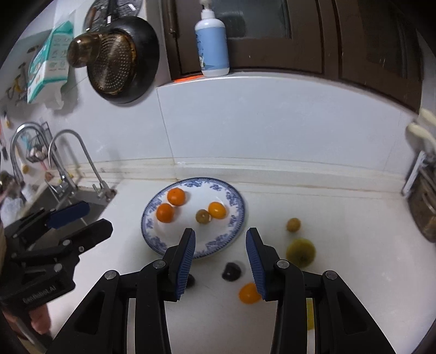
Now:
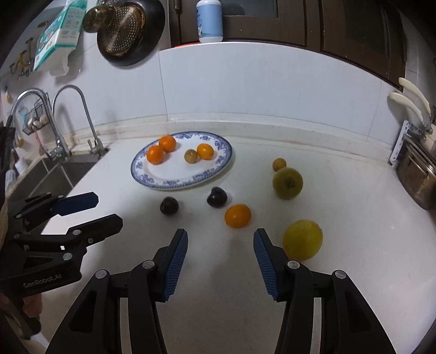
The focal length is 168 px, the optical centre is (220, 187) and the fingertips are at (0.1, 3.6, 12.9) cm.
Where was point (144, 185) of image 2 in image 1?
[158, 252]
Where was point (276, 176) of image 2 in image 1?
[290, 250]
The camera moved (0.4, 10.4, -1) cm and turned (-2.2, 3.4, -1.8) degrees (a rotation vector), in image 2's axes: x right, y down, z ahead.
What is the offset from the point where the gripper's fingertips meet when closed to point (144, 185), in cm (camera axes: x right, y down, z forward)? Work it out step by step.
Match in image 1: (158, 252)
Lens distortion: too large to triangulate
Depth by eye ≈ 26.7 cm
Right of the camera ≈ -13.0 cm
Down from the camera ≈ -0.3 cm
Offset = (right, down, depth) - fingertips = (-13.0, -0.3, 26.7) - (0.1, 3.6, 12.9) = (-13.1, -3.9, 13.8) cm
Would the fingertips close on that exact spot? no
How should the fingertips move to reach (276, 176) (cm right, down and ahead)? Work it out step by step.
Match in image 1: (290, 250)
Lens distortion: too large to triangulate
Depth by eye ≈ 24.0 cm
Right of the camera ≈ 8.4 cm
Down from the camera ≈ -1.6 cm
Offset = (right, down, depth) - fingertips = (8.4, -1.6, 24.0) - (0.1, 3.6, 12.9) = (8.3, -5.2, 11.1) cm
Would the fingertips close on that exact spot? no
